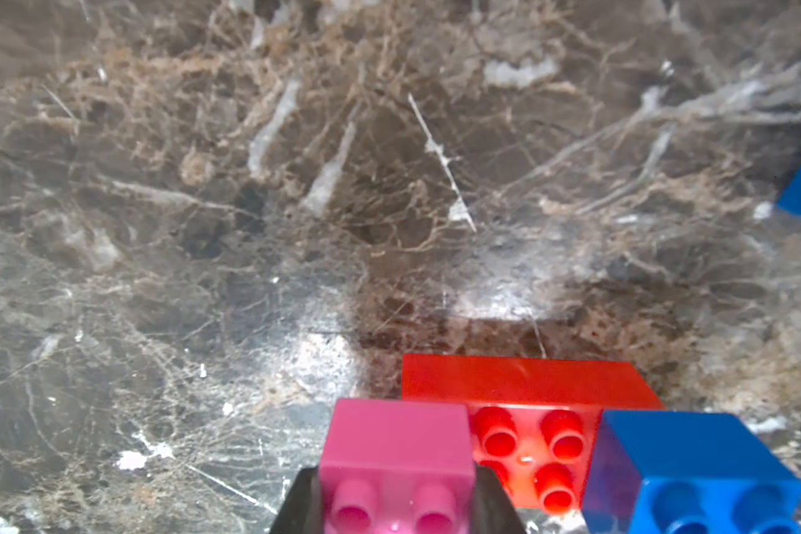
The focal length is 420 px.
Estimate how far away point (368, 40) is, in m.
0.093
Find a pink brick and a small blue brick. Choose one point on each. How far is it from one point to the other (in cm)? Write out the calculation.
Pink brick: pixel (396, 464), depth ≈ 8.4 cm
Small blue brick: pixel (691, 500), depth ≈ 8.0 cm
Gap across the image ≈ 5.7 cm
Depth gap = 8.4 − 8.0 = 0.4 cm
Distance = √(gap across the image² + depth gap²) = √(5.7² + 0.4²) = 5.7 cm
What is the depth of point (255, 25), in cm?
9.3
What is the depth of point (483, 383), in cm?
10.7
